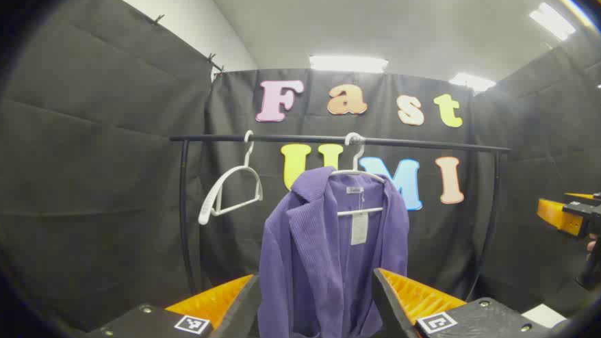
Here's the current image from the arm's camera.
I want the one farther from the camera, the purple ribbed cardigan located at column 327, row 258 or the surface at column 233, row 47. The surface at column 233, row 47 is the farther one.
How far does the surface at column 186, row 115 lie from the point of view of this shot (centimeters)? Around 108.5 centimeters.
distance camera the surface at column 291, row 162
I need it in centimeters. It's roughly 117.8 centimeters from the lens.
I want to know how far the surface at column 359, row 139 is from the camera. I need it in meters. The surface at column 359, row 139 sits about 0.484 meters away.
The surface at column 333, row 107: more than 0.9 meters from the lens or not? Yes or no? Yes
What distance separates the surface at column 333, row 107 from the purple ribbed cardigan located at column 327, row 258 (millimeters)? I get 1033 millimeters.
